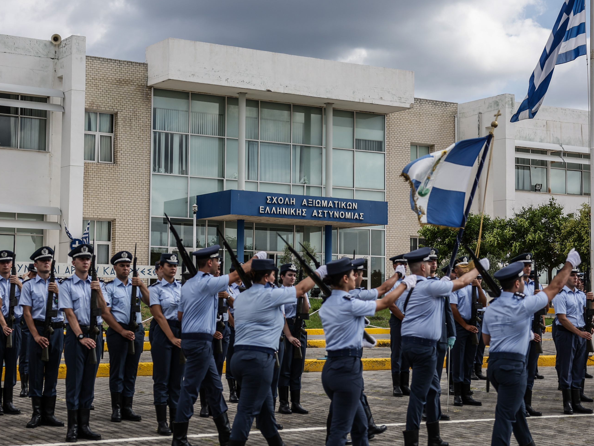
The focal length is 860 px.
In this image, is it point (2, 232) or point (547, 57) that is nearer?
point (547, 57)

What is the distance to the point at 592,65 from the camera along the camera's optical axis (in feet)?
77.3

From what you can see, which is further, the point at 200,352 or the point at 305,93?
the point at 305,93

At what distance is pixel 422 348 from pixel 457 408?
429cm

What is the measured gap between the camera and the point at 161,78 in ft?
112

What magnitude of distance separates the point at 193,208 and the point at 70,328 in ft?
88.2

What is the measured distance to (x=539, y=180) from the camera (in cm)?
4420

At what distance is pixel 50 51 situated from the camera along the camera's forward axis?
33.4 m

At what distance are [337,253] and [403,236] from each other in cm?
382

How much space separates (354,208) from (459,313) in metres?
23.8

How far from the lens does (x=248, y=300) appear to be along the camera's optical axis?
7830 millimetres

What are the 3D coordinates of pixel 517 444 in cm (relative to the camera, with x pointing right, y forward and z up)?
(241, 933, -241)

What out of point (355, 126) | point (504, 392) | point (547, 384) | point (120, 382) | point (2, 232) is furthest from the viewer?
point (355, 126)

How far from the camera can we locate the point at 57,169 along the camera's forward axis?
110ft

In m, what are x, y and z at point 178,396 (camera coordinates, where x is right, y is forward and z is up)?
(-1.34, 9.75, -1.96)

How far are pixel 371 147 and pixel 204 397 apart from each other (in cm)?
3011

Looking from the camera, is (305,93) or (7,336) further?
(305,93)

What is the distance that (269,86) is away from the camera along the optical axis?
118 feet

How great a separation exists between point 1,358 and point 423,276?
235 inches

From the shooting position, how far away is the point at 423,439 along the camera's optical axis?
9643 millimetres

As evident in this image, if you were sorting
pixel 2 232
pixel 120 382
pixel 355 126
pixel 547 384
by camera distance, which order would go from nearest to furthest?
pixel 120 382, pixel 547 384, pixel 2 232, pixel 355 126

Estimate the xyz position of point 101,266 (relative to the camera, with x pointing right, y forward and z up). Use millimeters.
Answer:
(-7444, 32744, -1634)

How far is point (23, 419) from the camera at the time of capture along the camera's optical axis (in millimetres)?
10597
